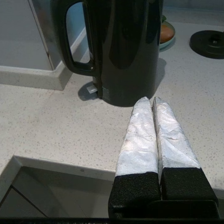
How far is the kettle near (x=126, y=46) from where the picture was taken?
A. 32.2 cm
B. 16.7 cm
A
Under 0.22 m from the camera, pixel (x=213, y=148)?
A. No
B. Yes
A
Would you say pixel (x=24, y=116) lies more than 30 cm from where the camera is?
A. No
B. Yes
B
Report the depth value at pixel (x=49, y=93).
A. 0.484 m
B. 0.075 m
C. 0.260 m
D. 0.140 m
A
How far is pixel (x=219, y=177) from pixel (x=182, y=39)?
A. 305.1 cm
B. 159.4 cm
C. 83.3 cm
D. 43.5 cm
D
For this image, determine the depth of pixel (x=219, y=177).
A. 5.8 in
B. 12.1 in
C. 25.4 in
B
